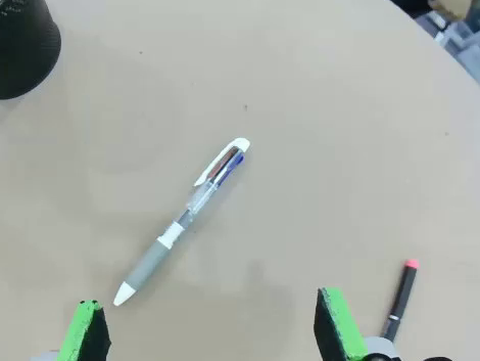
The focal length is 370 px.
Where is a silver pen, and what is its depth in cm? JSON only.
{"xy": [232, 153], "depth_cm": 25.5}
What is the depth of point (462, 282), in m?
0.279
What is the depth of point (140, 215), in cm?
24.4
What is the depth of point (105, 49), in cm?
24.9
